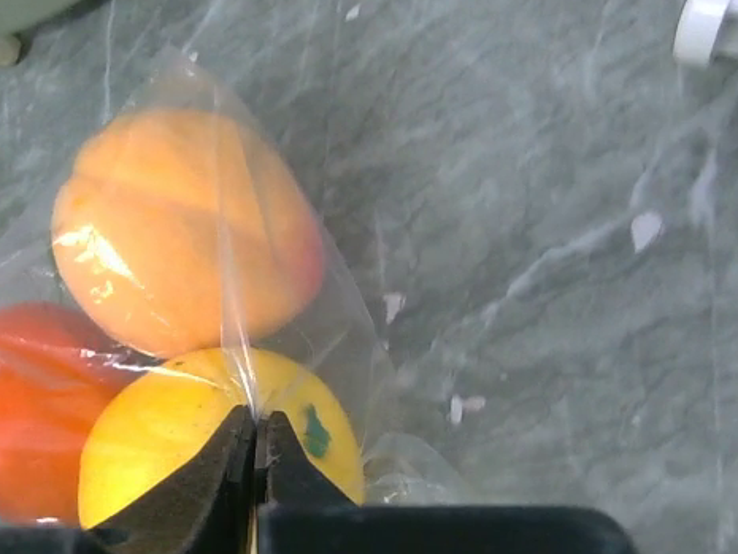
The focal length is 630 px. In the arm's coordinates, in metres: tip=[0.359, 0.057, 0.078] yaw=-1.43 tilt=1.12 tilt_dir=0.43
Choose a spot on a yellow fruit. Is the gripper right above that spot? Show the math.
Yellow fruit: at (153, 429)
Going straight down, the gripper lands at: (366, 424)
Error right in the picture: about -0.033 m
Error up in the picture: about -0.003 m
Picture right, in the arm's axes = (cos(yaw), sin(yaw)) = (cos(-1.43), sin(-1.43)) = (0.140, -0.990)
Picture up, in the arm's axes = (-sin(yaw), cos(yaw)) = (0.990, 0.140)
Move = error right * picture right + error up * picture up = -0.033 * (0.140, -0.990) + (-0.003) * (0.990, 0.140) = (-0.008, 0.032) m
New position = tip + move = (0.359, 0.057) + (-0.008, 0.032) = (0.351, 0.089) m
Length of the move = sqrt((-0.008)^2 + 0.032^2) = 0.033 m
Lined up (within 0.02 m)? 0.033 >= 0.02, so no
